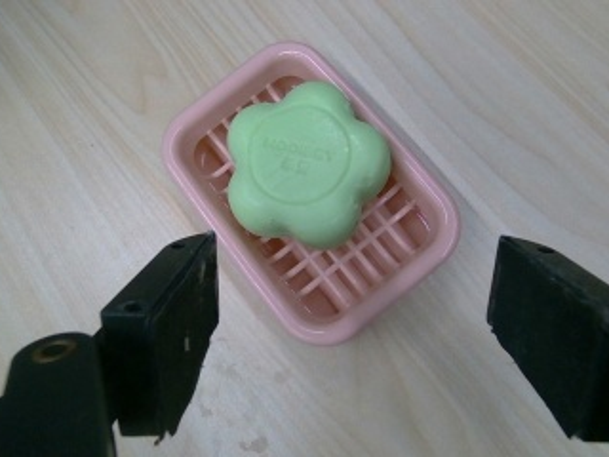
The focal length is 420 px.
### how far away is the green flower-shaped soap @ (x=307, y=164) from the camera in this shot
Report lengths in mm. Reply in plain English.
From the viewpoint of this photo, the green flower-shaped soap @ (x=307, y=164) is 153 millimeters away.

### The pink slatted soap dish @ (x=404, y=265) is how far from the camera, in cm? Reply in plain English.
In this image, the depth of the pink slatted soap dish @ (x=404, y=265) is roughly 16.7 centimeters.

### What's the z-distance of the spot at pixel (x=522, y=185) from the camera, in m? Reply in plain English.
Looking through the camera, the spot at pixel (x=522, y=185) is about 0.192 meters away.

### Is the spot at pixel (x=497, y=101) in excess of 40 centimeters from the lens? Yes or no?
No.

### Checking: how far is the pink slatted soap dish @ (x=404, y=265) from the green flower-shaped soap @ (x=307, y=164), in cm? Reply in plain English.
The green flower-shaped soap @ (x=307, y=164) lies at a distance from the pink slatted soap dish @ (x=404, y=265) of about 5.7 centimeters.

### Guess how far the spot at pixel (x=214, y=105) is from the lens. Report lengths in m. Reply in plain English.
From the lens, the spot at pixel (x=214, y=105) is about 0.185 meters away.

